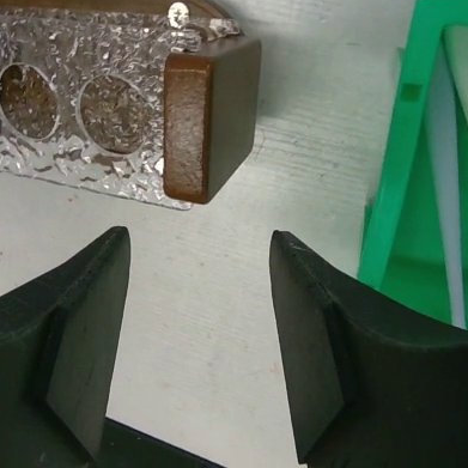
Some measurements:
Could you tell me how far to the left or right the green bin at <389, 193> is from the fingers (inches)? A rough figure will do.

right: 3 in

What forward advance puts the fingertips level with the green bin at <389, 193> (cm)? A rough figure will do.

4 cm

